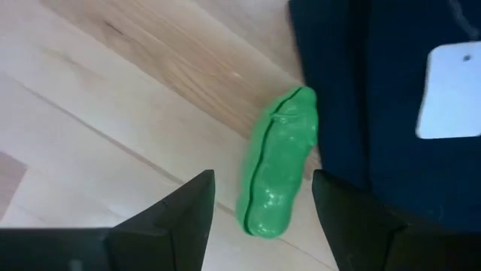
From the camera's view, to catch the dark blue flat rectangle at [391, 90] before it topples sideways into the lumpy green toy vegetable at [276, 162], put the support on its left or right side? left
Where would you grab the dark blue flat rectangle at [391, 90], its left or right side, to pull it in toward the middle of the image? left
